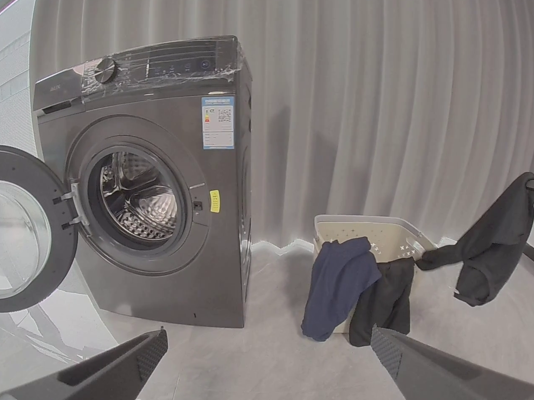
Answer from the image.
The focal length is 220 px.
1. Looking at the picture, what's the actual width of the garment at <345, 268>? Answer in millimeters. Reply in plain English.
Looks like 151 mm.
2. How far away from the viewer does the garment at <345, 268> sit? Answer in millimeters. Reply in plain English.
Depth: 518 mm.
3. Depth to the grey washing machine, please. Answer in millimeters. Reply in plain English.
Roughly 774 mm from the viewpoint.
